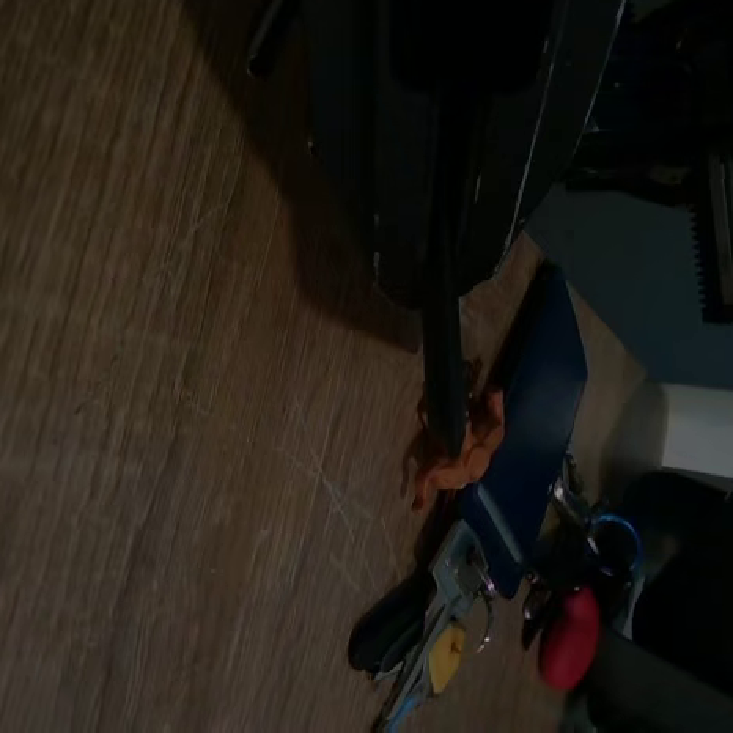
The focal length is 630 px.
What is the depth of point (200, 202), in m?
0.10
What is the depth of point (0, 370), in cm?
7.9
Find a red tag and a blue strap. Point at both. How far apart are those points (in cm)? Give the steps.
Red tag: at (570, 636), depth ≈ 27.4 cm
Blue strap: at (538, 394), depth ≈ 21.9 cm
Offset across the image ≈ 11.3 cm
Depth offset = 27.4 - 21.9 = 5.5 cm
Total distance = √(offset across the image² + depth offset²) = √(11.3² + 5.5²) = 12.6 cm
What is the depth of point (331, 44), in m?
0.06
